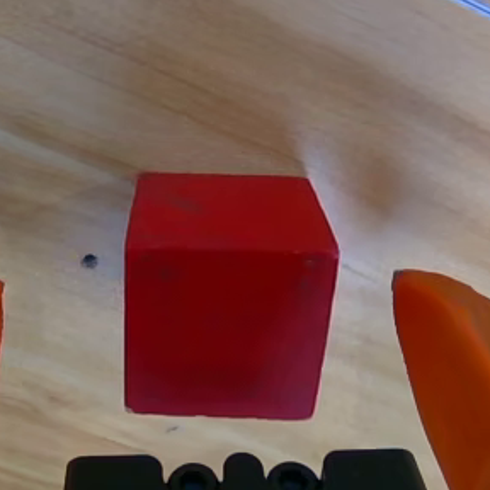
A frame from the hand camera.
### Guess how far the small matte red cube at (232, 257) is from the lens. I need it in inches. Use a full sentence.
From the viewpoint of this photo, the small matte red cube at (232, 257) is 4.8 inches away.

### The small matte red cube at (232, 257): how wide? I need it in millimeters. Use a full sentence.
The width of the small matte red cube at (232, 257) is 39 millimeters.

